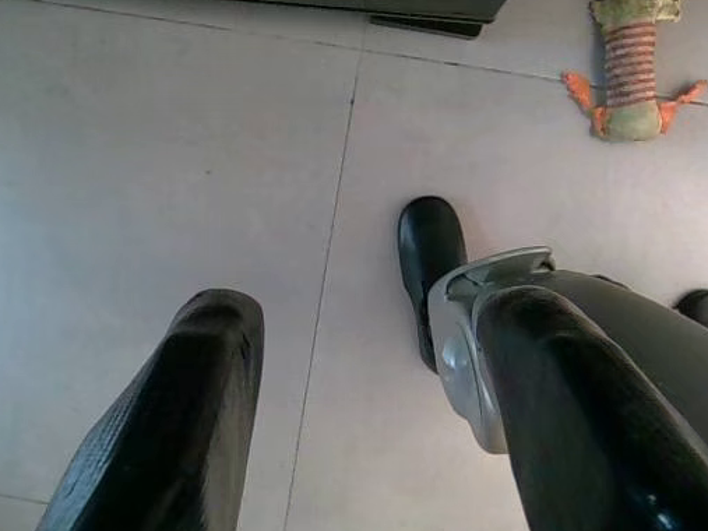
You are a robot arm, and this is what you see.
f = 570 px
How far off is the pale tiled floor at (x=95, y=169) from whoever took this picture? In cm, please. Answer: Looks like 61.6 cm.
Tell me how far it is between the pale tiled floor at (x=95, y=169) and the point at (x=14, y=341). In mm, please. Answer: My estimate is 226 mm.
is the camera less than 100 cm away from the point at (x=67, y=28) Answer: Yes.
